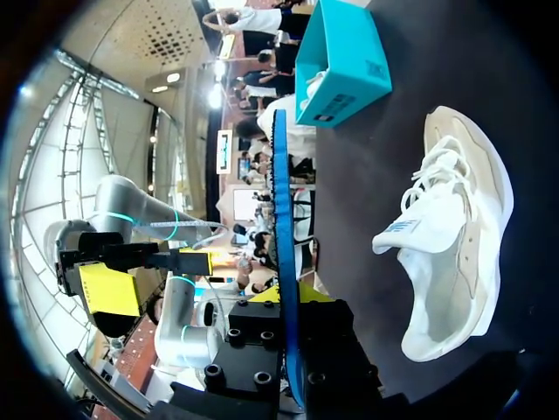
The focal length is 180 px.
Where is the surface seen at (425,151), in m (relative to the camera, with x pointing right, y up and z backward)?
(0.161, 0.076, -0.169)

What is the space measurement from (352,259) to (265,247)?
1.824 meters

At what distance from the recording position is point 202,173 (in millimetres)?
5914

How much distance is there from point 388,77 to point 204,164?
665.1 centimetres

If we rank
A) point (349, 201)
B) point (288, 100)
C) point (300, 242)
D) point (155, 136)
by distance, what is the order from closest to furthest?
point (349, 201), point (288, 100), point (300, 242), point (155, 136)

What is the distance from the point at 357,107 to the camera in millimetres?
391

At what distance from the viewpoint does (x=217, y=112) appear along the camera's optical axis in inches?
200.54

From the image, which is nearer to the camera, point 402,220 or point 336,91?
point 402,220

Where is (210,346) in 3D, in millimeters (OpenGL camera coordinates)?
(-190, -304, -317)

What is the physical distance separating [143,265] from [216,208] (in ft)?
21.903

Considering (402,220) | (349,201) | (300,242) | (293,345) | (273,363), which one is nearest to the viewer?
(273,363)

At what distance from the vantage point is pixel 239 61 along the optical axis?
3970 mm

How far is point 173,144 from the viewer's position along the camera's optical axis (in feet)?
15.811

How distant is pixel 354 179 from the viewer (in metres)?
0.490

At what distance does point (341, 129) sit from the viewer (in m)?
0.545

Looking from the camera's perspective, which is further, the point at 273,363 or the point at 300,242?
the point at 300,242

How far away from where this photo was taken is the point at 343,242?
57.5 centimetres

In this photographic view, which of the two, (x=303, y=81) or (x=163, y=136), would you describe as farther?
(x=163, y=136)

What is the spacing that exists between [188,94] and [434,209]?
6.604 m

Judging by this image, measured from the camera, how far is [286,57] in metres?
2.085

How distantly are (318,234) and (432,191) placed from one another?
0.734 metres

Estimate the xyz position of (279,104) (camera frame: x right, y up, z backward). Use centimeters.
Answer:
(-7.6, 71.4, -103.6)

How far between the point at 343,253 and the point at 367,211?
195 millimetres
